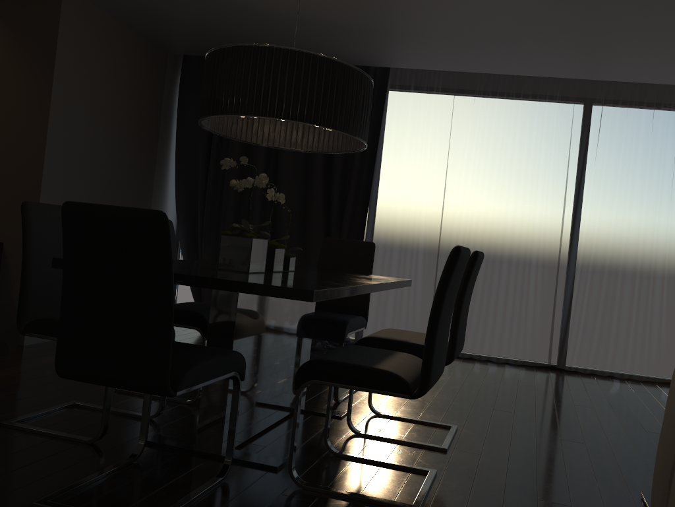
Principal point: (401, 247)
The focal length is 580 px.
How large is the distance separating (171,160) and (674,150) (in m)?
4.64

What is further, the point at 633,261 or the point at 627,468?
the point at 633,261

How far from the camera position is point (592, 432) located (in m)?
3.36

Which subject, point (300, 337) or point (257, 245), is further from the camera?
point (300, 337)

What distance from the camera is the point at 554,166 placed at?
5259 millimetres

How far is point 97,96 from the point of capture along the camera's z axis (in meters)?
4.45

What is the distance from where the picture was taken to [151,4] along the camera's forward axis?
418 centimetres

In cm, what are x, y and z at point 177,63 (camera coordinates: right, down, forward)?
(-212, -175, 550)

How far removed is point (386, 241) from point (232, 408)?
340 cm

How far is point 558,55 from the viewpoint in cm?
433

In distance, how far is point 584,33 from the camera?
3.89 m

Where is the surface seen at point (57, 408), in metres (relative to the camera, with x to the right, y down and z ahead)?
(-1.62, 0.76, 2.73)

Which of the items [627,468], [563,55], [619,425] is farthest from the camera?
[563,55]

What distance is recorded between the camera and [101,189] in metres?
4.62

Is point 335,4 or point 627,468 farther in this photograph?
point 335,4

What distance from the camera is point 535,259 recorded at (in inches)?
207

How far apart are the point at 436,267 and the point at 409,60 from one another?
185 cm

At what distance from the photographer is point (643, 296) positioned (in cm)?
518

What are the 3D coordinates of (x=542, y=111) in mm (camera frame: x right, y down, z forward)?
(1295, -1245, 5322)

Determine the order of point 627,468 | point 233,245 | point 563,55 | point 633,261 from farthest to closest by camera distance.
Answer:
point 633,261 > point 563,55 > point 627,468 > point 233,245

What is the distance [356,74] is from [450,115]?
2928 millimetres

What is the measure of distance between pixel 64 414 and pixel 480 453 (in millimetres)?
1962

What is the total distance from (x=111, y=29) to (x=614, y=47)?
3801 millimetres
